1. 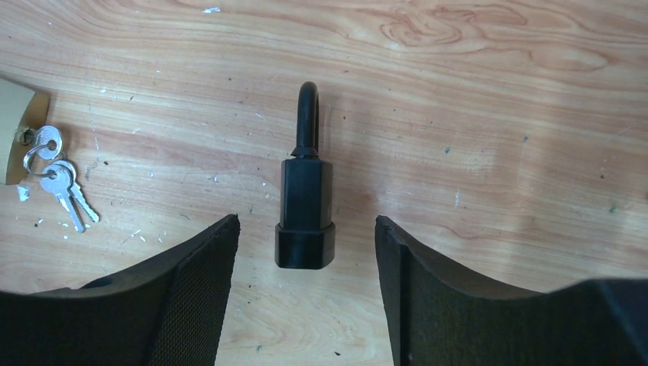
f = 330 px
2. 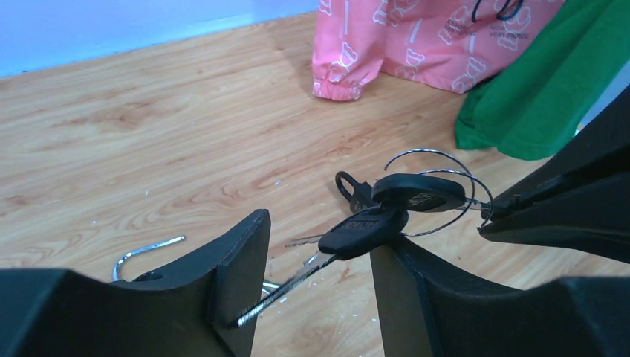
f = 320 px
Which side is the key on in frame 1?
Left
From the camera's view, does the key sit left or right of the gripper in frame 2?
Right
